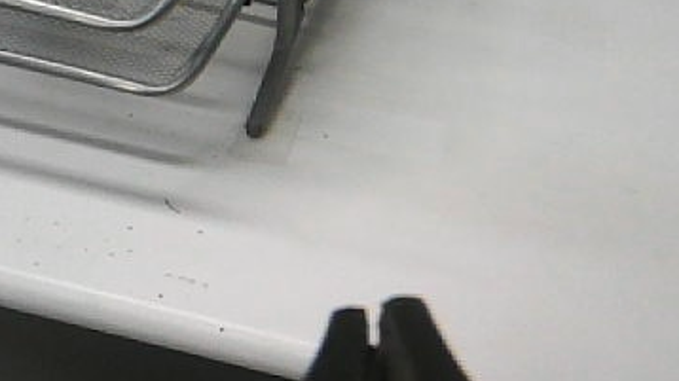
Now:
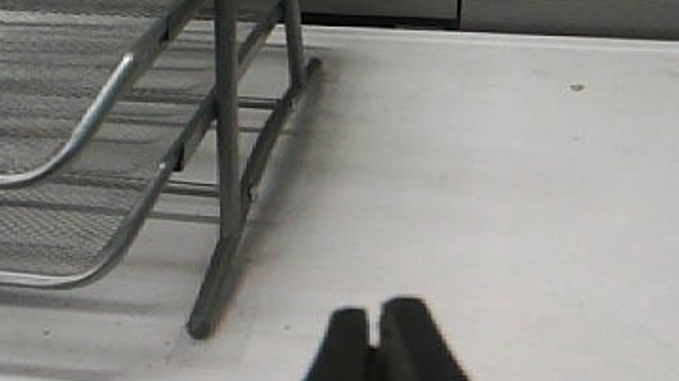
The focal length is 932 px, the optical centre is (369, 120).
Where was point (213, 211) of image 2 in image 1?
[270, 15]
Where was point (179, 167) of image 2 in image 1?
[248, 1]
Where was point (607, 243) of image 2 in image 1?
[606, 88]
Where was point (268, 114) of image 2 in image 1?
out of view
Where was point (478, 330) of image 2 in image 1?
[481, 158]
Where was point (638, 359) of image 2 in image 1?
[605, 199]
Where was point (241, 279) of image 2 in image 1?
[291, 85]
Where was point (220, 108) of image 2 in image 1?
out of view
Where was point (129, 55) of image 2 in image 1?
out of view
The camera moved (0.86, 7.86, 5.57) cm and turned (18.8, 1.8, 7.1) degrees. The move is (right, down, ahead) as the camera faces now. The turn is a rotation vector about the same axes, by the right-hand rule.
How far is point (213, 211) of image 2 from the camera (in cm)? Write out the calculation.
In image 1: (270, 15)
Lens distortion: small
Corrected for the turn = (270, 15) rotated by (-18.8, -1.8, -7.1) degrees = (245, 339)
Disparity in y = 339 − 211 = 128 px
Pixels from centre = 339 − 120 = 219 px
Depth = (focal length × move down − pixels from centre × move ahead) / disparity = (932 × 7.86 − 219 × 5.57) / 128 = (7325.52 − 1219.83) / 128 = 6105.69 / 128 = 47.7 cm
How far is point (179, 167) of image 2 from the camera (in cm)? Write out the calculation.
In image 1: (248, 1)
Lens distortion: small
Corrected for the turn = (248, 1) rotated by (-18.8, -1.8, -7.1) degrees = (221, 328)
Disparity in y = 328 − 167 = 161 px
Pixels from centre = 328 − 120 = 208 px
Depth = (focal length × move down − pixels from centre × move ahead) / disparity = (932 × 7.86 − 208 × 5.57) / 161 = (7325.52 − 1158.56) / 161 = 6166.96 / 161 = 38.3 cm
